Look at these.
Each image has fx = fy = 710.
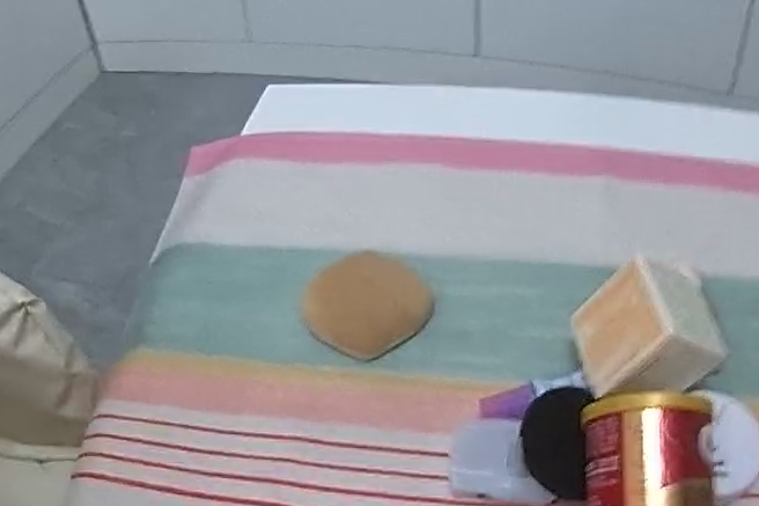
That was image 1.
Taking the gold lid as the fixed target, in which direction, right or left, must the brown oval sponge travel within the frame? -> right
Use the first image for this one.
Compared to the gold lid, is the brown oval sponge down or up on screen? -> up
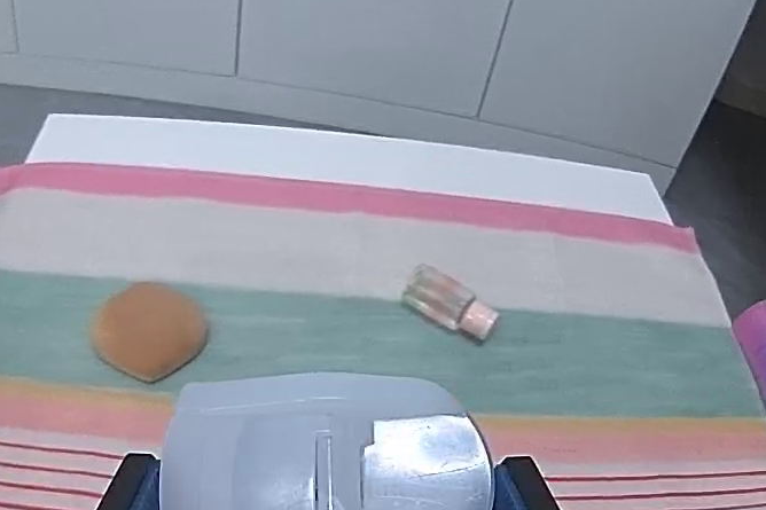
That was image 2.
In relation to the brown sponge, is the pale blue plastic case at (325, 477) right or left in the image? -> right
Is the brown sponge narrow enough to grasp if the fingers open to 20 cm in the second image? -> yes
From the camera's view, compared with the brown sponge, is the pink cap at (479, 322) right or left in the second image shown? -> right
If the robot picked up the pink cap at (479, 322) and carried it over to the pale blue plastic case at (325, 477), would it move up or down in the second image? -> down
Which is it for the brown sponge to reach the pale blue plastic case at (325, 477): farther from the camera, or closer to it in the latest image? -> closer
